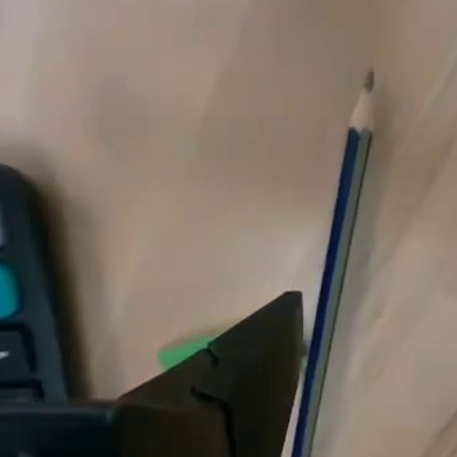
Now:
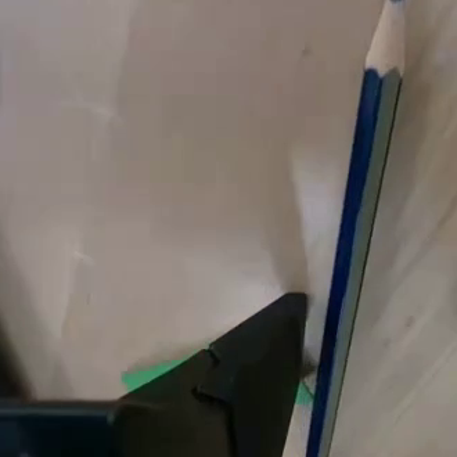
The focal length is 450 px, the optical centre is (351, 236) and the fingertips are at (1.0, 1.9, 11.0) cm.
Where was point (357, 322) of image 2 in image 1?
[339, 312]
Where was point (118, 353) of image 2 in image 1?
[161, 329]
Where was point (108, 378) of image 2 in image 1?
[149, 351]
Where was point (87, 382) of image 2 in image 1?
[133, 355]
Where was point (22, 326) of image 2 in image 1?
[98, 304]
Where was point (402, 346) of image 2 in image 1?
[380, 324]
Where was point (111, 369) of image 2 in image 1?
[153, 342]
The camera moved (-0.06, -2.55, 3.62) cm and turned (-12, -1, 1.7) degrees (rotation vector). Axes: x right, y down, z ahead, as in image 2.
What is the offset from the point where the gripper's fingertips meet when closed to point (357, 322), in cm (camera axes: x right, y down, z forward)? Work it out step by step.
In image 1: (339, 312)
Lens distortion: small
With the camera's turn undone = (339, 312) rotated by (12, 1, -1.7) degrees = (348, 217)
Shift in y = 217 − 322 = -105 px
Pixels from centre = 217 − 236 = -19 px
Depth = (focal length × move down − pixels from centre × move ahead) ÷ shift = (450 × (-2.55) − (-19) × 3.62) ÷ (-105) = (-1147.5 − (-68.78)) ÷ (-105) = -1078.72 ÷ (-105) = 10.3 cm
Right of the camera = (x − centre x) × depth ÷ focal length = (357 − 351) × 10.3 ÷ 450 = 0.1 cm
Down from the camera = (y − centre y) × depth ÷ focal length = (322 − 236) × 10.3 ÷ 450 = 2.0 cm
From the fingertips = (right, down, depth) − fingertips = (0.1, 2.0, 10.3) − (1.0, 1.9, 11.0) = (-0.9, 0.1, -0.7) cm
Between the fingers? yes
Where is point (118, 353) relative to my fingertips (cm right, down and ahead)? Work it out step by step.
In image 1: (161, 329)
Lens distortion: small
With the camera's turn undone = (161, 329) rotated by (12, 1, -1.7) degrees = (176, 238)
Shift in y = 238 − 353 = -115 px
Pixels from centre = 238 − 236 = 2 px
Depth = (focal length × move down − pixels from centre × move ahead) ÷ shift = (450 × (-2.55) − 2 × 3.62) ÷ (-115) = (-1147.5 − 7.24) ÷ (-115) = -1154.74 ÷ (-115) = 10.0 cm
Right of the camera = (x − centre x) × depth ÷ focal length = (118 − 351) × 10.0 ÷ 450 = -5.2 cm
Down from the camera = (y − centre y) × depth ÷ focal length = (353 − 236) × 10.0 ÷ 450 = 2.6 cm
From the fingertips = (right, down, depth) − fingertips = (-5.2, 2.6, 10.0) − (1.0, 1.9, 11.0) = (-6.2, 0.7, -1.0) cm
Between the fingers? no
